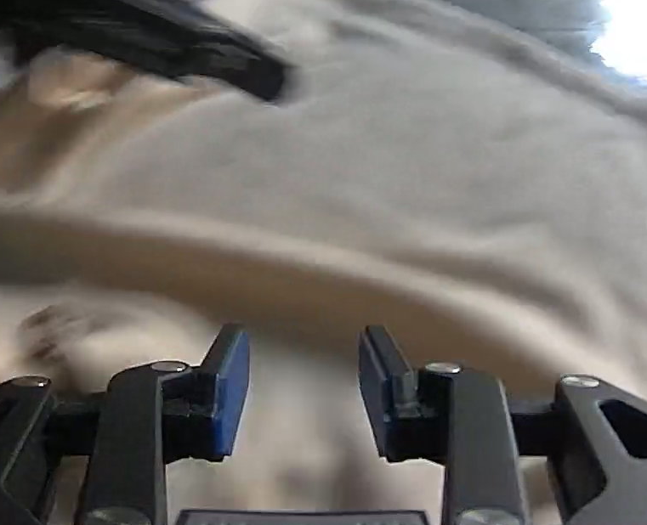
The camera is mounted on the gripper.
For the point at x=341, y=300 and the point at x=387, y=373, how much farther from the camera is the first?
around 9.2 centimetres

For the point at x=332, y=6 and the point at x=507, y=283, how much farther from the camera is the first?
around 11.8 centimetres

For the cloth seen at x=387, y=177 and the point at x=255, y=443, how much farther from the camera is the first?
around 8.1 centimetres

